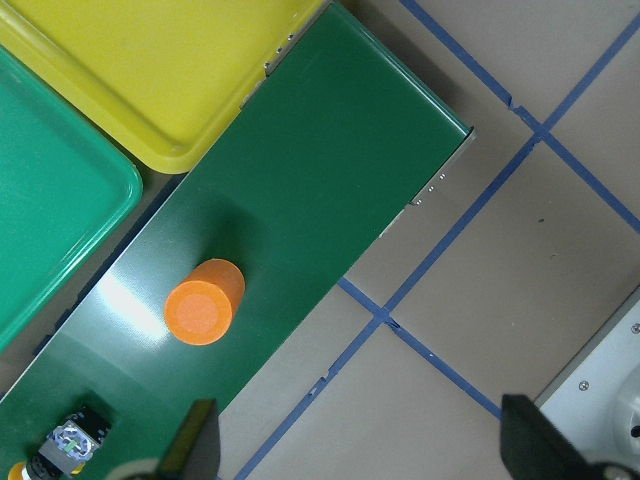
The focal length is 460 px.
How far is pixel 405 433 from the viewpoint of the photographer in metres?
0.492

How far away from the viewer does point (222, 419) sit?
0.474 metres

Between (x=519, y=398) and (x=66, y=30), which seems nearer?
(x=519, y=398)

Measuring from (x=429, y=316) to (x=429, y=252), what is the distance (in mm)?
66

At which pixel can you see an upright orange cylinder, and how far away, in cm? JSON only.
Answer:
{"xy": [203, 302], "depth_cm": 31.7}

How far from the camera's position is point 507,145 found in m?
0.452

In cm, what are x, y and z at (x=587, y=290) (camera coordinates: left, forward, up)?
(-27.7, 48.3, -5.1)

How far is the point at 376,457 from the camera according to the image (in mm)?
494

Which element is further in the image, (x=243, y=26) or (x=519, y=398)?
(x=243, y=26)

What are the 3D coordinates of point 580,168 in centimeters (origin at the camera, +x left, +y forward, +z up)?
(-25.8, 46.1, 7.3)

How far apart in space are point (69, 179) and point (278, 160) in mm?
205

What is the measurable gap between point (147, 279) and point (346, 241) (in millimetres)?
165

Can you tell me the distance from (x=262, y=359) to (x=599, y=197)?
1.208 ft

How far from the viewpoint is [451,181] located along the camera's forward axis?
0.453 m

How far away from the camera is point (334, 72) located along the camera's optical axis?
0.363 metres

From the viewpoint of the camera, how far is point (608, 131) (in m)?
0.458

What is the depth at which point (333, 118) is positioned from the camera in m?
0.368
